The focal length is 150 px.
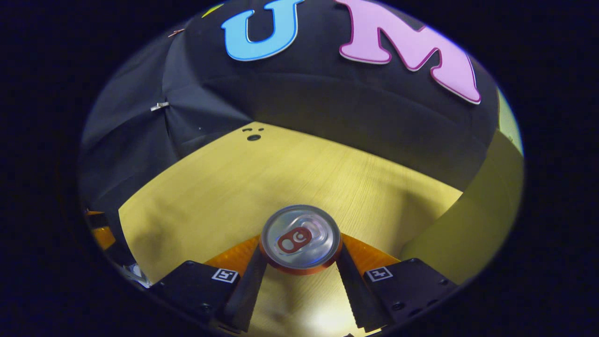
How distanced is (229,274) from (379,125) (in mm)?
448

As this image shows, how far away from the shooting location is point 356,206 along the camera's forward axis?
0.991ft

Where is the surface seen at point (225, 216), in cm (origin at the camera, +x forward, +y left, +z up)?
(27.5, 15.4, -10.4)

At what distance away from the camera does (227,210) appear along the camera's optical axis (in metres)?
0.29

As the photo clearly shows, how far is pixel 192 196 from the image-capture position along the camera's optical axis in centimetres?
31.0

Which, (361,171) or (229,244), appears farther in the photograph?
(361,171)

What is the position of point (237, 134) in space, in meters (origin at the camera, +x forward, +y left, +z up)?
(0.597, 0.268, 0.188)

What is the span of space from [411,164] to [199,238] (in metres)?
0.61

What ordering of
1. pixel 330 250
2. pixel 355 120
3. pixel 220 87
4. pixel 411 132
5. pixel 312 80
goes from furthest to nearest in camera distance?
pixel 220 87
pixel 355 120
pixel 312 80
pixel 411 132
pixel 330 250

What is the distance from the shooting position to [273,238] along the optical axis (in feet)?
0.28

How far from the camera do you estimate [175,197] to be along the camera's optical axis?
300 mm

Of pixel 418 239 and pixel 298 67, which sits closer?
pixel 418 239

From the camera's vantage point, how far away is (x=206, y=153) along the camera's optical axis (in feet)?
1.55

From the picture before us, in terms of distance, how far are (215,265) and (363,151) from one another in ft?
1.68

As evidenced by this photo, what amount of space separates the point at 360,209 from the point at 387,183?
0.14 m

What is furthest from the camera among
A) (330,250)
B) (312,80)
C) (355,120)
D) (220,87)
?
(220,87)

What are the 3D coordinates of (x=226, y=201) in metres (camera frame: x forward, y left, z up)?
(0.307, 0.165, -0.074)

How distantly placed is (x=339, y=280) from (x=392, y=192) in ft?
0.89

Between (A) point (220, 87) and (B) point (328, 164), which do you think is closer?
(B) point (328, 164)

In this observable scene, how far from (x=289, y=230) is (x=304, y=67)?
1.419 ft

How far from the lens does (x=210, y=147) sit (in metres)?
0.51

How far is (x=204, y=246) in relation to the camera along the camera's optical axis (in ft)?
0.70

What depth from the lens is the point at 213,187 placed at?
339 mm
